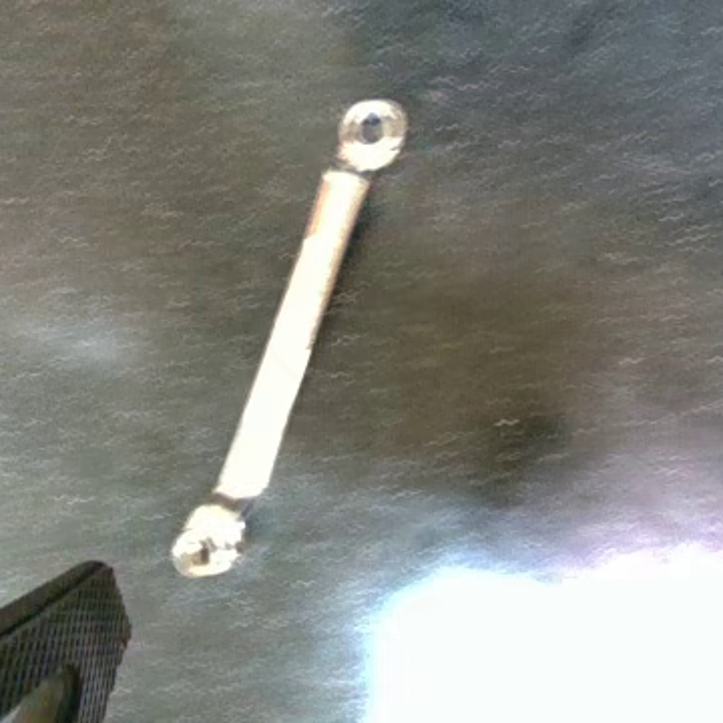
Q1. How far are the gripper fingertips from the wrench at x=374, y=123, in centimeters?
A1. Around 22.1 cm.

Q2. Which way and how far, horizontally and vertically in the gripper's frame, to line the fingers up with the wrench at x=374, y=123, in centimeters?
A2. Left by 3.3 cm; up by 4.3 cm.

